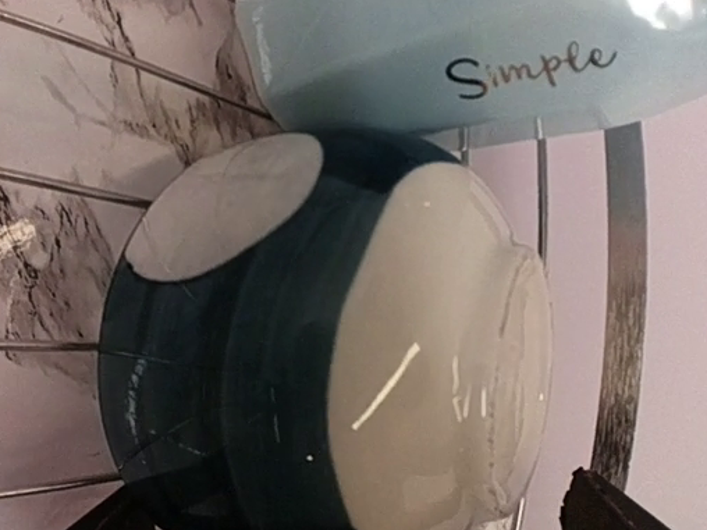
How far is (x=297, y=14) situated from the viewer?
0.317 feet

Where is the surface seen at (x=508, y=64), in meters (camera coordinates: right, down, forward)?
(0.031, -0.040, 0.087)

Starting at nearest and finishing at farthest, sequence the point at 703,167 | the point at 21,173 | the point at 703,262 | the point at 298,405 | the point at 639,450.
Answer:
the point at 298,405, the point at 21,173, the point at 703,167, the point at 703,262, the point at 639,450

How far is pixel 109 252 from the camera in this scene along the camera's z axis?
0.372 ft

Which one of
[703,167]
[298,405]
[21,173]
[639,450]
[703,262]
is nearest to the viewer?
[298,405]

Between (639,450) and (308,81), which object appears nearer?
(308,81)

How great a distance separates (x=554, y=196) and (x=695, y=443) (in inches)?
9.23

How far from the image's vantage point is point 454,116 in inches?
4.05

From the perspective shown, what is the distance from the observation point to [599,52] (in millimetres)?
78

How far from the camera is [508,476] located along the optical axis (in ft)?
0.270

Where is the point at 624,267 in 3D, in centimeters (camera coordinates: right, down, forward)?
(8.8, 0.1, 13.9)

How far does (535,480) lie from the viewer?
40.5 centimetres

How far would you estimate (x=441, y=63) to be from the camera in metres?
0.091

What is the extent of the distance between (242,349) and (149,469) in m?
0.032

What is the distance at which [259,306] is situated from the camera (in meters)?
0.069

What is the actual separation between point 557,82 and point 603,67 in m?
0.010

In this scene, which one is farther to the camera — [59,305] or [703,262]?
[703,262]

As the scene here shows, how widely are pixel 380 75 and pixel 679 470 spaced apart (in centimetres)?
40.5

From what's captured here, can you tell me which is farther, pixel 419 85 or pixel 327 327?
pixel 419 85

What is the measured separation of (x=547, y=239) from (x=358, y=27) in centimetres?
23.7

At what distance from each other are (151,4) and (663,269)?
299 mm

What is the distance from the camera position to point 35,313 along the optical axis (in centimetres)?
9.7

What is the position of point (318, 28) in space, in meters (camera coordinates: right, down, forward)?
(-0.008, -0.052, 0.097)
